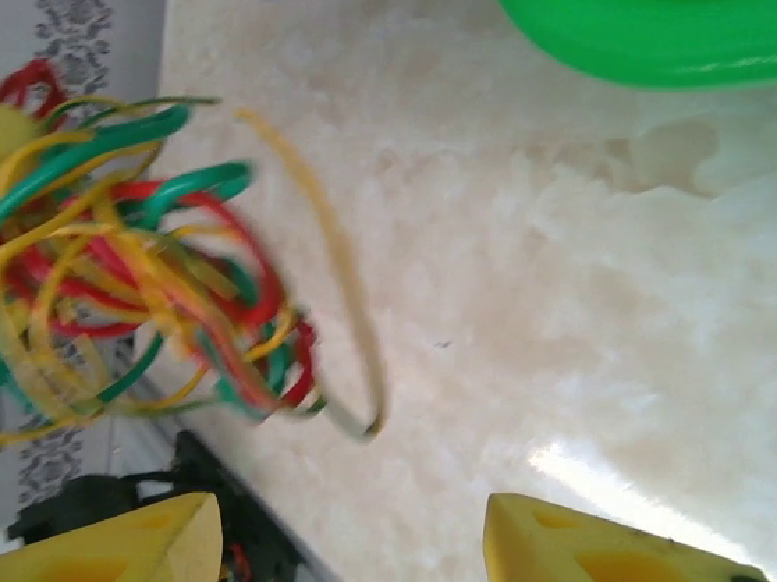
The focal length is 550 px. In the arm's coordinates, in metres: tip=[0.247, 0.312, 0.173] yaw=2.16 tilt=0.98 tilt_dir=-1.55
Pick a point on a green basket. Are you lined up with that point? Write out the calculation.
Green basket: at (656, 29)
Spot straight below the gripper: (700, 414)
Gap right in the image ≈ 0.025 m (as if seen from straight overhead; perspective puts the point's pixel left of the landing spot)
Gap up in the image ≈ 0.095 m
Image right, in the arm's axes = (cos(yaw), sin(yaw)) = (cos(2.16), sin(2.16)) = (-0.556, 0.831)
Image up, in the arm's axes = (-sin(yaw), cos(yaw)) = (-0.831, -0.556)
Move = gap right · image right + gap up · image up = 0.025 · (-0.556, 0.831) + 0.095 · (-0.831, -0.556) = (-0.093, -0.032) m
New position = tip + move = (0.247, 0.312) + (-0.093, -0.032) = (0.154, 0.280) m
Length of the move = √((-0.093)² + (-0.032)²) = 0.098 m
Lined up (within 0.02 m)? 0.098 ≥ 0.02, so no
